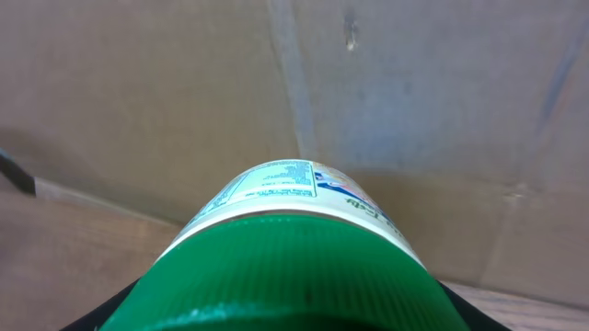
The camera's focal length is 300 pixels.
**Homework: in the wrist camera image, how far above or below the gripper axis is the green ribbed lid near 294,267 (mm)?**
up: 30 millimetres

**Work out how far left or right the green ribbed lid near 294,267 is from the claw. Give it in mm.**
right: 1 millimetre

